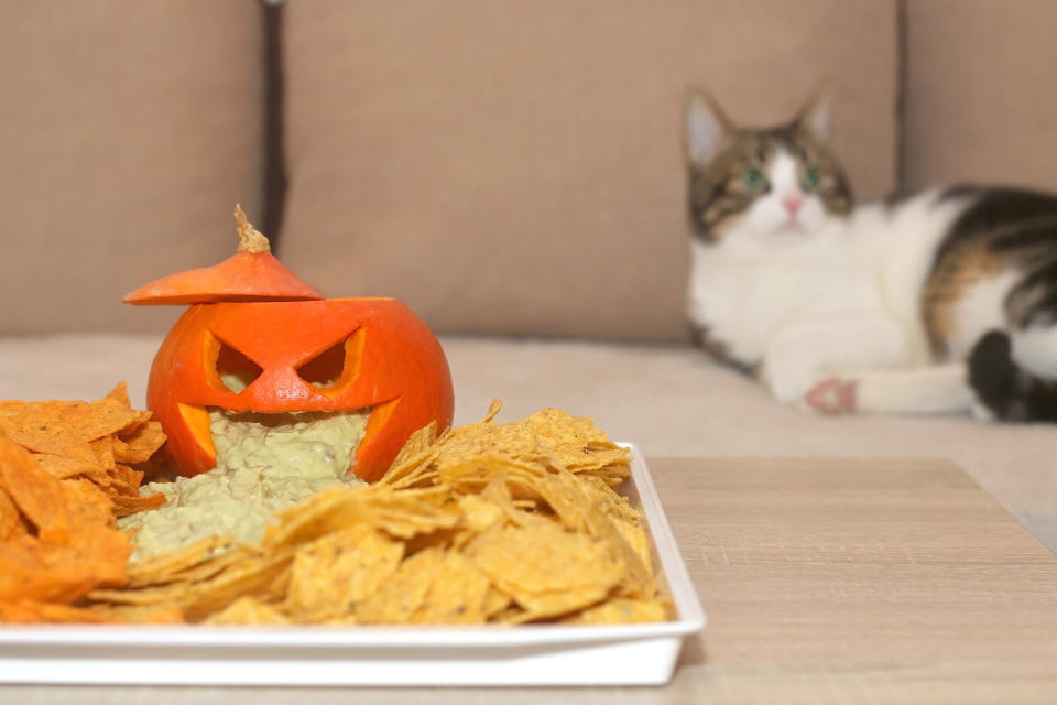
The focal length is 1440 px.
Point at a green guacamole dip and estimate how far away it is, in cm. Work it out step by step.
Pixel: (250, 477)
Endpoints: (133, 539), (367, 415)
Span in the image = sqrt((367 - 133)**2 + (539 - 415)**2) = 265 px
Actual span ~ 11.0 cm
Depth = focal length * actual span / span in the image = 1440 * 11.0 / 265 = 59.8 cm
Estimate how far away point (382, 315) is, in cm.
64.0
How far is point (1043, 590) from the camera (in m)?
0.57
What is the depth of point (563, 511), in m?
0.54
